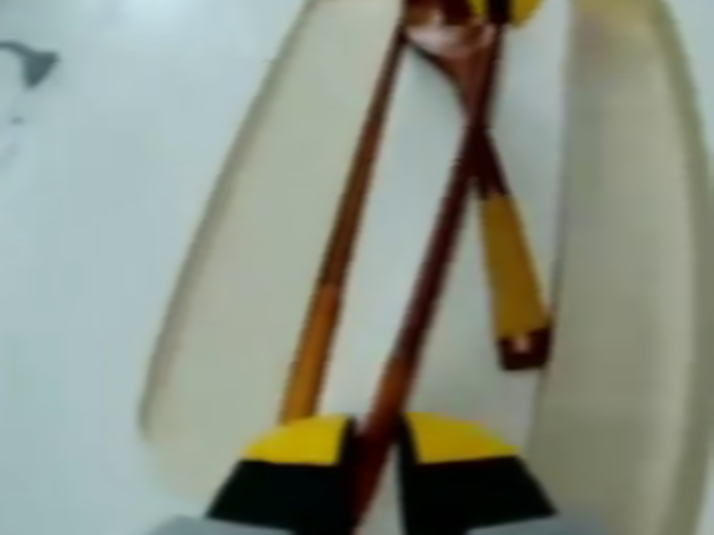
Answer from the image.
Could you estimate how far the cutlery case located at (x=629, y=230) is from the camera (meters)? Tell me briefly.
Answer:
0.125 m.
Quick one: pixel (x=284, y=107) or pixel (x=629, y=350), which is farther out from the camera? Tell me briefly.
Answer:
Pixel (x=284, y=107) lies farther out.
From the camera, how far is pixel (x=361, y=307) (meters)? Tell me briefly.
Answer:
0.139 m or so.
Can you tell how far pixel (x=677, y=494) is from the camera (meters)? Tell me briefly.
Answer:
Close to 0.092 m.
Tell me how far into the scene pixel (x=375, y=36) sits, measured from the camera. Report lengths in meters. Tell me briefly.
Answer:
0.184 m or so.
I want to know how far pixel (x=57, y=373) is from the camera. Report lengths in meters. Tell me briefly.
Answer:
Roughly 0.158 m from the viewpoint.
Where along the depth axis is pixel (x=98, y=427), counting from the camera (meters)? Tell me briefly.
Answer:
Roughly 0.144 m.
